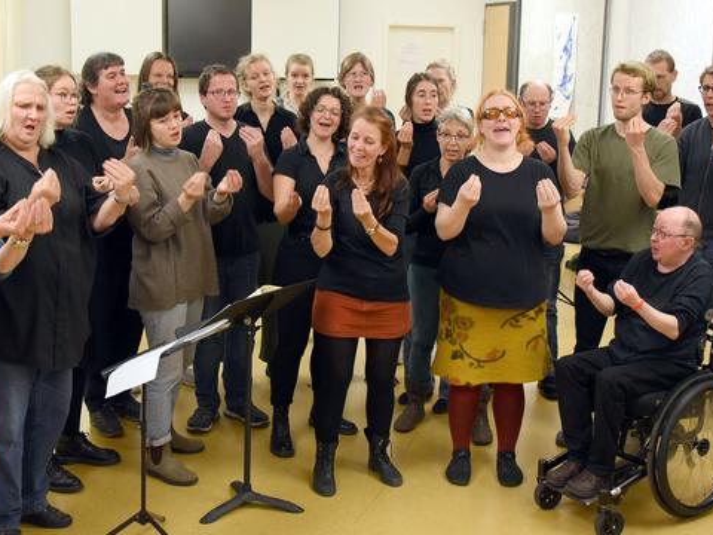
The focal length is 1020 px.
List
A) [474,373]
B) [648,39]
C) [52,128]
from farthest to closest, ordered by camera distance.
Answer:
[648,39] > [474,373] > [52,128]

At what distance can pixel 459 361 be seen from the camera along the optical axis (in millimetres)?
3812

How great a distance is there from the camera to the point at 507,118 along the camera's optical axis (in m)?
3.68

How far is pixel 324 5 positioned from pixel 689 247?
6.75 meters

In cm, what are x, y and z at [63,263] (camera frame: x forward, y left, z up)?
(315, 89, 1)

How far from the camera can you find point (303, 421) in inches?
177

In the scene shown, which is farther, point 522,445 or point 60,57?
point 60,57

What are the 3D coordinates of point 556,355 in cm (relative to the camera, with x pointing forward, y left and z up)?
(486, -95, -42)

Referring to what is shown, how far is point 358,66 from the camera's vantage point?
485 cm

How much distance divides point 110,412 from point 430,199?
159 cm

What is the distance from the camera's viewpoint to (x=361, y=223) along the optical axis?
360 cm

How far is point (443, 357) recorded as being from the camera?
387 cm

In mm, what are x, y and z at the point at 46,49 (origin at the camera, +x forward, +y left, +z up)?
(8760, 2619, 1841)

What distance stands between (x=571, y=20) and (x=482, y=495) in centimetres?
567

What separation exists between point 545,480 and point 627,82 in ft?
5.42

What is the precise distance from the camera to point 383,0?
394 inches

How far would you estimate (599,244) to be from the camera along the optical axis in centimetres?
418

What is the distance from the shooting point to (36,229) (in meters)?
2.82

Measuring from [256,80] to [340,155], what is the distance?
2.52 ft

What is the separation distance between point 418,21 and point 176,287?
7.00 metres

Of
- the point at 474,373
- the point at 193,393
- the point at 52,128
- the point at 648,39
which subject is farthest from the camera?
the point at 648,39

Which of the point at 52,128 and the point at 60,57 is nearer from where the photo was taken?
the point at 52,128

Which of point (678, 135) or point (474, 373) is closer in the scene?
point (474, 373)
